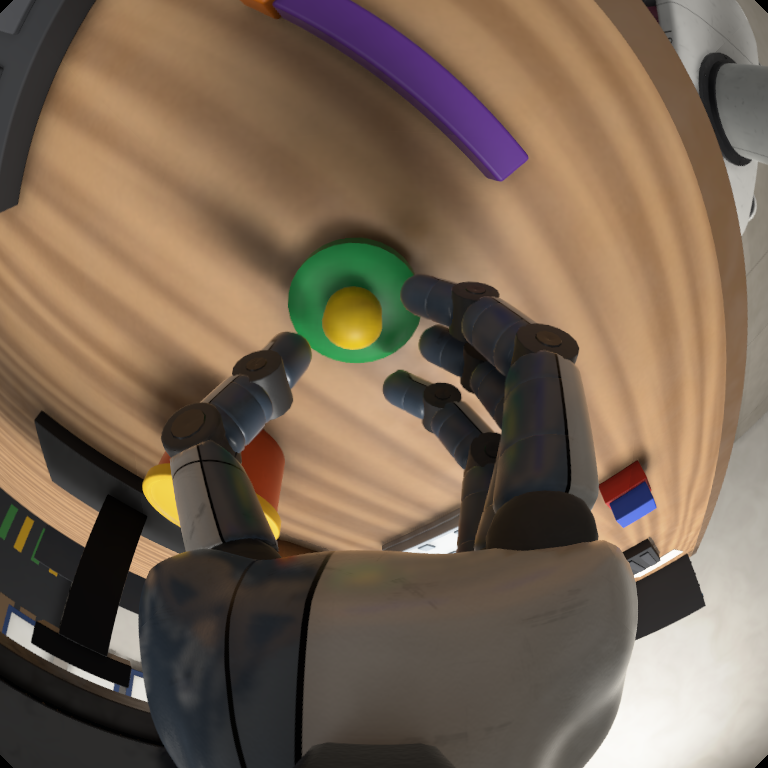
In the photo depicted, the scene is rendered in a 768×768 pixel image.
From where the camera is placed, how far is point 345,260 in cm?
12.8

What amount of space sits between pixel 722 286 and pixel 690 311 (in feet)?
0.138

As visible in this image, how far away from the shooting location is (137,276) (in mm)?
139

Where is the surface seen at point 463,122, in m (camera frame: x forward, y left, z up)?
(0.089, -0.029, 0.097)

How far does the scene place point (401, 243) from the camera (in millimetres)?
139

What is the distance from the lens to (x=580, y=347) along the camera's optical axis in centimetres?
17.6

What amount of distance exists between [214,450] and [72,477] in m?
0.412

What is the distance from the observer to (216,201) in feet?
0.394

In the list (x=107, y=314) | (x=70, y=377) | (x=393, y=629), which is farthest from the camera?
(x=70, y=377)

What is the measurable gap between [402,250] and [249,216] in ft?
0.244

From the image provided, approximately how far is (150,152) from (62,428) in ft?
1.027

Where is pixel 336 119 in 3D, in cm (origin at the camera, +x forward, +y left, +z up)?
(10.1, 2.0, 11.0)

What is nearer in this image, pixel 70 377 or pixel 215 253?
pixel 215 253

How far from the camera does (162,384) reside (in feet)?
0.625

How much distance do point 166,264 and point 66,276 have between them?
94mm

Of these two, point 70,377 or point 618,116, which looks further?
point 70,377

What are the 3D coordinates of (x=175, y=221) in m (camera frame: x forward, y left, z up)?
(0.123, 0.104, 0.081)

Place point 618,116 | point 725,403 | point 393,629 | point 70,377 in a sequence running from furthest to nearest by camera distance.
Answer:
point 725,403 → point 70,377 → point 618,116 → point 393,629

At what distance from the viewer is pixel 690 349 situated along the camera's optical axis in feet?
0.574

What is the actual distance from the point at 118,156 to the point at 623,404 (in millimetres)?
374

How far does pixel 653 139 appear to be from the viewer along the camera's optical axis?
8.9 centimetres

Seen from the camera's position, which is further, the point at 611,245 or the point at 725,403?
the point at 725,403

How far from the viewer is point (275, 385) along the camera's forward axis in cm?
10.9
